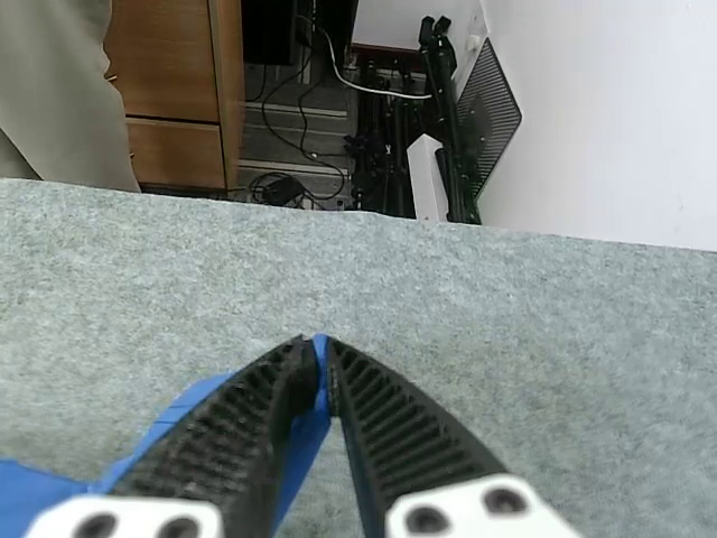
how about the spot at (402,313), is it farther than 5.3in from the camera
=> yep
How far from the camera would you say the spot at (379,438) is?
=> 0.095m
